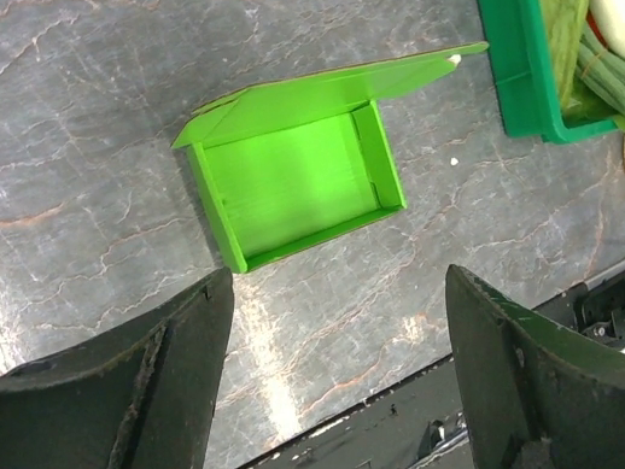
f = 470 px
<question>How far does the hand have to reach forward to get level with the box at 291,156? Reply in plain English.</question>
<answer>The forward distance from the fingertips along the approach axis to the box at 291,156 is 6.2 inches.</answer>
<question>What lateral correction lines the TCP up with the box at 291,156? Reply in plain English.</question>
<answer>The horizontal offset in the image from the tool tip to the box at 291,156 is 1.3 inches left.</answer>
